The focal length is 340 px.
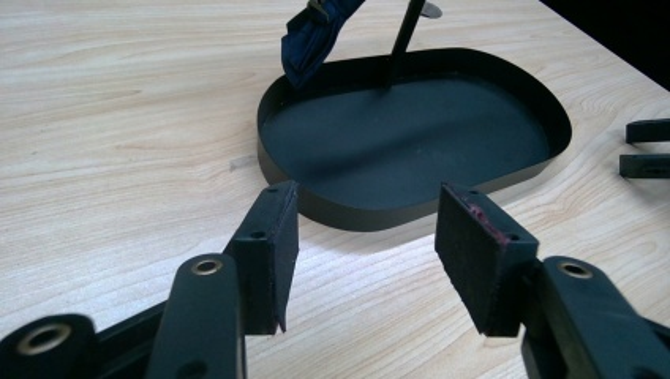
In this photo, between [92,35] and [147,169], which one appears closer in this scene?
[147,169]

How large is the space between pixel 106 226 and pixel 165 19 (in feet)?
0.78

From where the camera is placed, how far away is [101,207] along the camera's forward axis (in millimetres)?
214

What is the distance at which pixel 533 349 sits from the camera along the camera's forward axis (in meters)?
0.07

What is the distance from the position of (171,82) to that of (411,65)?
0.23 meters

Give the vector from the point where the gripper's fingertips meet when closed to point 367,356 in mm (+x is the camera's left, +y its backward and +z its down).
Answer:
(-8, -81, 88)

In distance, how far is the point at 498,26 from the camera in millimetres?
483

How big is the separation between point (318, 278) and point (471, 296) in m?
0.14

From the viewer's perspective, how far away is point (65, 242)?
0.20 m

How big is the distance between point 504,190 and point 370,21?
0.26 meters

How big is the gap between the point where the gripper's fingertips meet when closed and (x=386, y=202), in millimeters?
149

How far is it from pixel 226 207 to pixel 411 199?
0.449 ft

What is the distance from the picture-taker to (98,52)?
29.5 cm

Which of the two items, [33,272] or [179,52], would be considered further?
[179,52]

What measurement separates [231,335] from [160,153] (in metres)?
0.23

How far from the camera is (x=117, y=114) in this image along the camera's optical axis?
0.853ft

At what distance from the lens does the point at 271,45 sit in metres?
0.35

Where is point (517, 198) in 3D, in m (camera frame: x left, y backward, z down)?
(-0.156, -0.288, 0.008)

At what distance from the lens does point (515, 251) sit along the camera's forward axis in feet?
0.23

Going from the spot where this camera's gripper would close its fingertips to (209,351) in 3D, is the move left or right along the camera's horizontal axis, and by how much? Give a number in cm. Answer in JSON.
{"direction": "left", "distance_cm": 2.9}

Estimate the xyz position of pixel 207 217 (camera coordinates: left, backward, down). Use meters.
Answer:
(0.083, -0.224, 0.018)

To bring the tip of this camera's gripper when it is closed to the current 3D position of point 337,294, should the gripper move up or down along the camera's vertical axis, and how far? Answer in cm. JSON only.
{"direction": "down", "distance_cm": 5.8}

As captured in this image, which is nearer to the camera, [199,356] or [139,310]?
[199,356]

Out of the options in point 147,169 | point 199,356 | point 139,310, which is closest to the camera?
point 199,356

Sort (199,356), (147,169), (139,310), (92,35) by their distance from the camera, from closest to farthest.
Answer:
(199,356)
(139,310)
(147,169)
(92,35)

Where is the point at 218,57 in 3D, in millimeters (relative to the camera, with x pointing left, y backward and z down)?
(109, -323, -125)

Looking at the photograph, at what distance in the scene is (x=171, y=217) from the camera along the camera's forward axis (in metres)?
0.22
